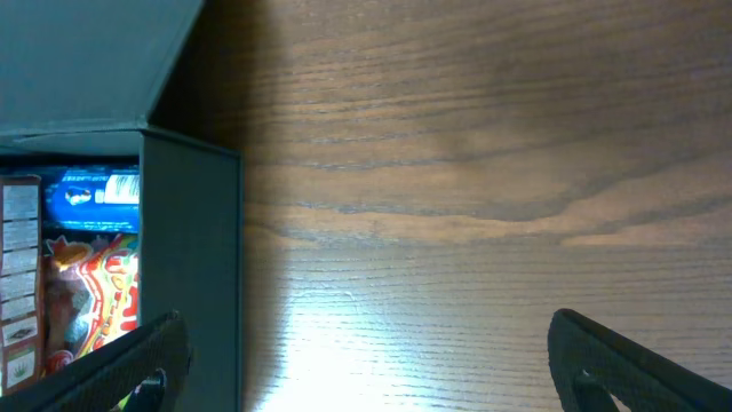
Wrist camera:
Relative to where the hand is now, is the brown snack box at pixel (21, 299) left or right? left
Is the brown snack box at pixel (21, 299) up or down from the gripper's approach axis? down
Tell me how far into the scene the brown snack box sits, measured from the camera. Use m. 0.214
